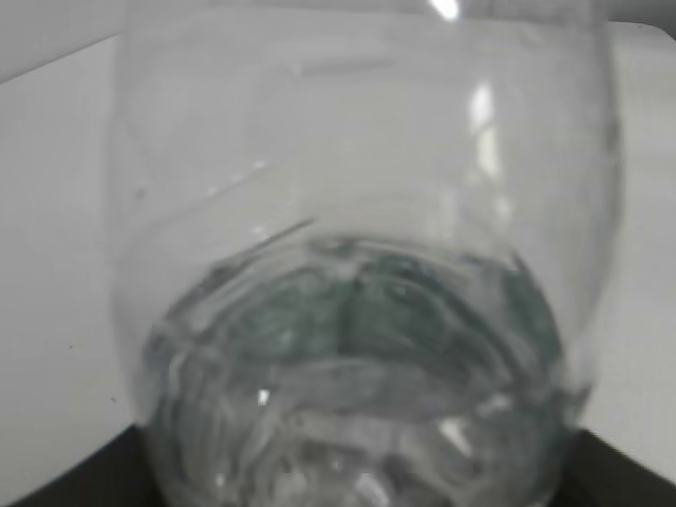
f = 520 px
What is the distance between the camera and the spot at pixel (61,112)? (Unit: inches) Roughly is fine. Approximately 15 in.
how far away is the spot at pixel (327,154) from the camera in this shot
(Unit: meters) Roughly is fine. Approximately 0.34 m.
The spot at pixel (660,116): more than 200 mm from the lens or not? Yes.
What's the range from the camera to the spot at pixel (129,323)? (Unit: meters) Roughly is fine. Approximately 0.21 m.
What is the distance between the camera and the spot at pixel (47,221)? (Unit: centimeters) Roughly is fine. Approximately 27 cm.
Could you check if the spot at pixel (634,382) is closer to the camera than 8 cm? No.
